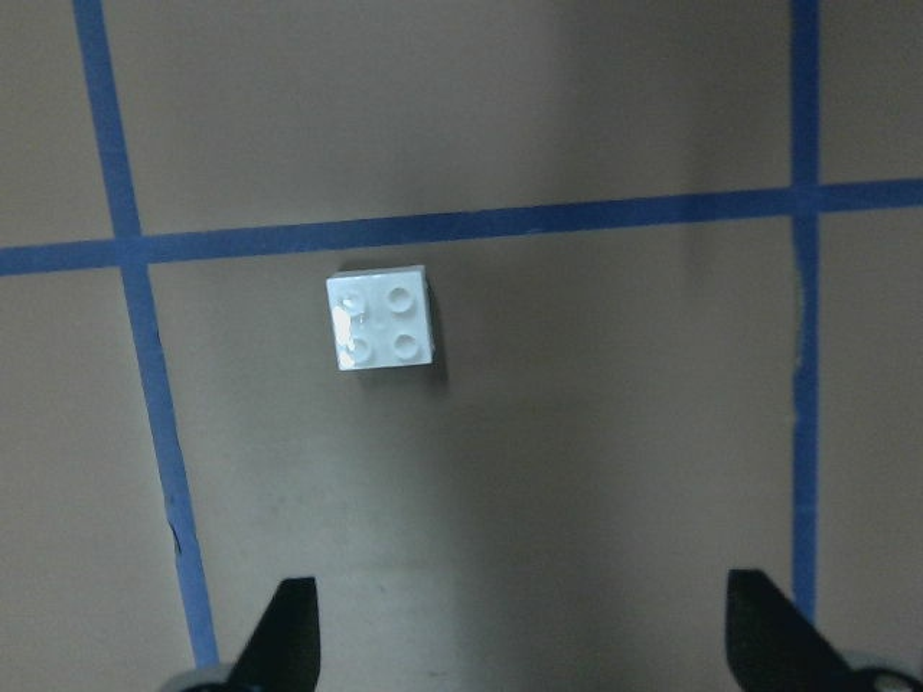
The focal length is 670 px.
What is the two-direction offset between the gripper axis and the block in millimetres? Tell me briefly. To face the block head-on, the hand should translate 43 mm left and 64 mm up.
